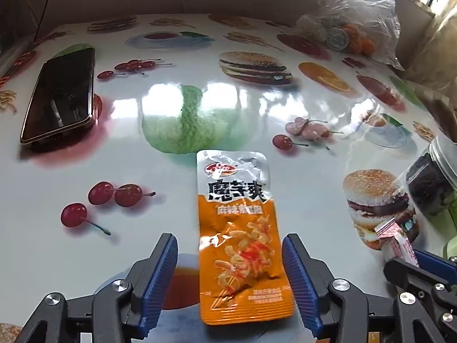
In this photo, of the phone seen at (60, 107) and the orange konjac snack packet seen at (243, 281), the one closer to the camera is the orange konjac snack packet.
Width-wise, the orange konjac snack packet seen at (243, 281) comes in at 4.9cm.
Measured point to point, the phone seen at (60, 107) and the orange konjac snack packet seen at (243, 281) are 21.2cm apart.
